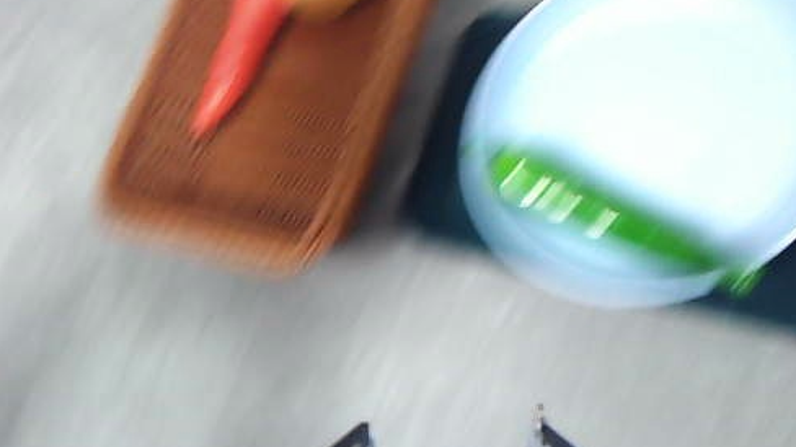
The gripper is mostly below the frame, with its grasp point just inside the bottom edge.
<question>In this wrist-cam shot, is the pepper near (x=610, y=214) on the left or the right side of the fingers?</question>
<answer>right</answer>
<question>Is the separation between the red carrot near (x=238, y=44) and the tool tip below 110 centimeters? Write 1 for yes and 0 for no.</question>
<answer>1</answer>
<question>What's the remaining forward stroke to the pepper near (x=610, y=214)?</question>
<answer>25.3 centimeters</answer>
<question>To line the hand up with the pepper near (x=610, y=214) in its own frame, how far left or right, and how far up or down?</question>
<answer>right by 8.3 centimeters, down by 2.4 centimeters</answer>
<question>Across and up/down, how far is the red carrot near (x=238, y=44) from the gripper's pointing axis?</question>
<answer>left by 14.2 centimeters, up by 5.3 centimeters</answer>
